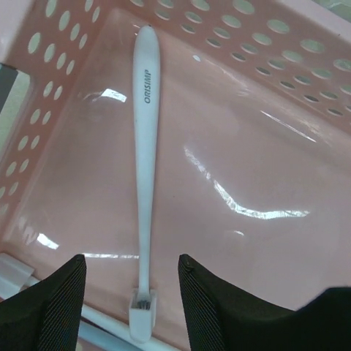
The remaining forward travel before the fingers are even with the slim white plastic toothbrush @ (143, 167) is 2.4 inches.
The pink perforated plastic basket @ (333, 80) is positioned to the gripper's right.
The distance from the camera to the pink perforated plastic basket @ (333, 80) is 5.3 inches.
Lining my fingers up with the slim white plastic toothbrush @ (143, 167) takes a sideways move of 0.3 inches to the right.
